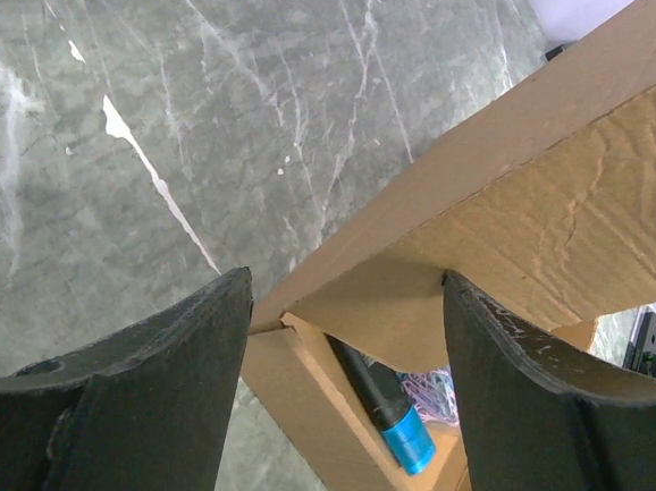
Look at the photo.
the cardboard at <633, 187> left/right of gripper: Right.
